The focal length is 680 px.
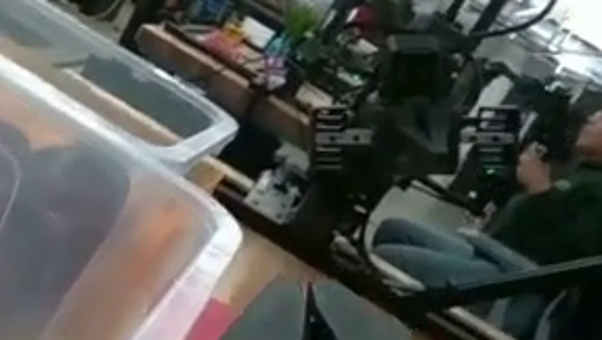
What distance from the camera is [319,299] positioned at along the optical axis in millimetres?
96

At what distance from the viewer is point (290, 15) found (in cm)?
228.2

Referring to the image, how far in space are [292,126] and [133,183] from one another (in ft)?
4.888

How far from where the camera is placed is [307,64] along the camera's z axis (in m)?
2.029

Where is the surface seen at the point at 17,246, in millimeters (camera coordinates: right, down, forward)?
(-138, 37, 319)

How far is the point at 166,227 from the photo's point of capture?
0.296 meters

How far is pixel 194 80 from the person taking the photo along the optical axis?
1782 mm

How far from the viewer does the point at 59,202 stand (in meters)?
0.306

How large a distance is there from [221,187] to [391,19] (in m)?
0.269

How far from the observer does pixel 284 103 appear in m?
1.822

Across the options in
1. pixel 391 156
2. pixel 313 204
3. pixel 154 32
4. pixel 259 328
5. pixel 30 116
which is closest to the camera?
pixel 259 328

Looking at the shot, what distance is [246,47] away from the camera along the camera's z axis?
220.6cm

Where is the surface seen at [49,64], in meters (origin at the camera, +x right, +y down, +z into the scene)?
(-0.177, -0.074, 0.466)

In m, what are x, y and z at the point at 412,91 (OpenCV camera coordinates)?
(0.097, -0.069, 0.617)

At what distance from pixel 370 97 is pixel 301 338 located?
0.544 meters

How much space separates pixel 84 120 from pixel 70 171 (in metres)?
0.026

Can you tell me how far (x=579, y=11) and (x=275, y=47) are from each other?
126.13 inches

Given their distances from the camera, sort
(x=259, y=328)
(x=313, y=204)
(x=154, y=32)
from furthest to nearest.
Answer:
(x=154, y=32) → (x=313, y=204) → (x=259, y=328)

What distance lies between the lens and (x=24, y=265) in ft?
1.054

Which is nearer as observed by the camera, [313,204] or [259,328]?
[259,328]

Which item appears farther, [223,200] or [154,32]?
[154,32]

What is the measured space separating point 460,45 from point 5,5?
389 millimetres

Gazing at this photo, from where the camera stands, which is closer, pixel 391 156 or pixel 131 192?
pixel 131 192
